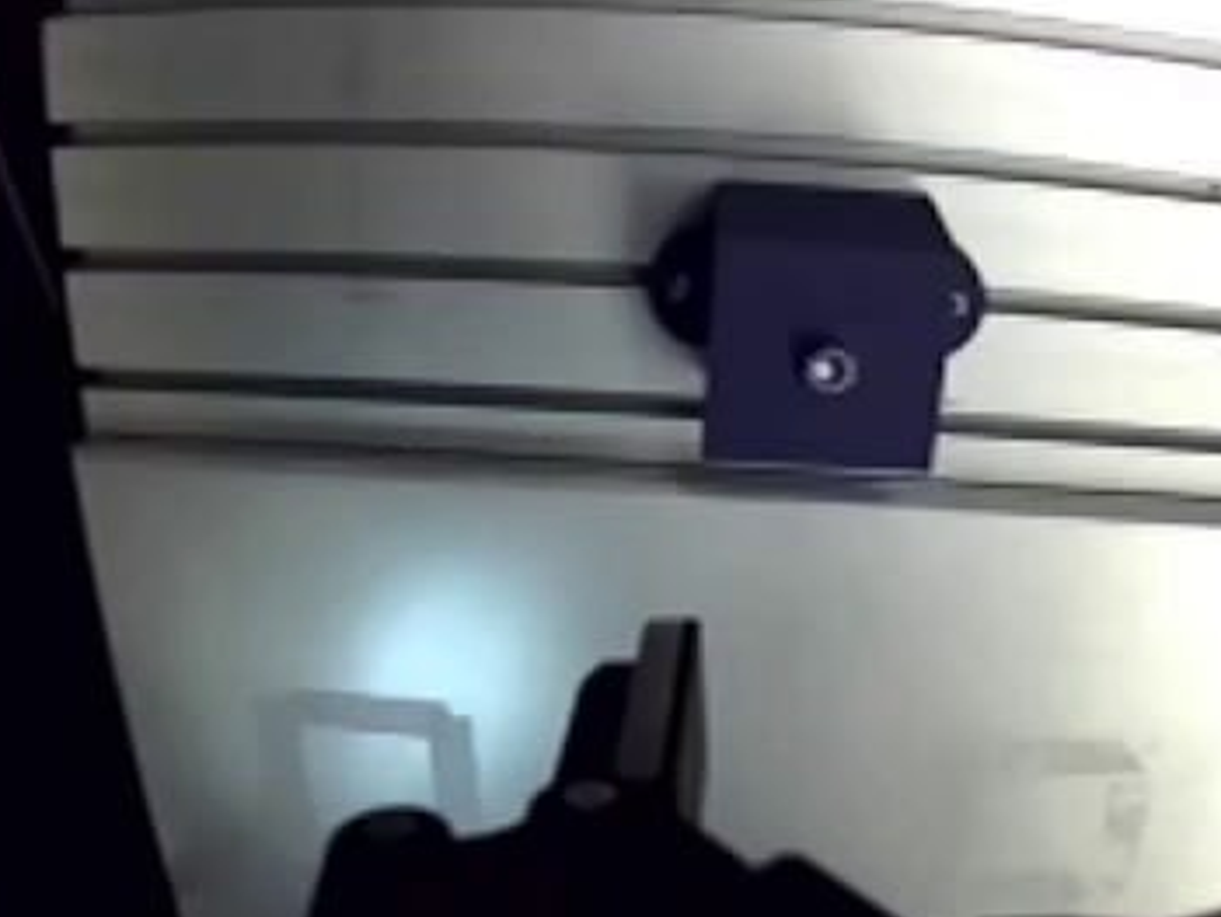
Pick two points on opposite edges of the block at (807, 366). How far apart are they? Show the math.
Physical size: about 9.5 cm
Edges: (801, 469), (819, 187)
Size in pixels = sqrt((819 - 801)^2 + (469 - 187)^2) = 283 px
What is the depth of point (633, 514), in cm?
50.1
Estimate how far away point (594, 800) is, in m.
0.122
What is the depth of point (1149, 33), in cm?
43.3
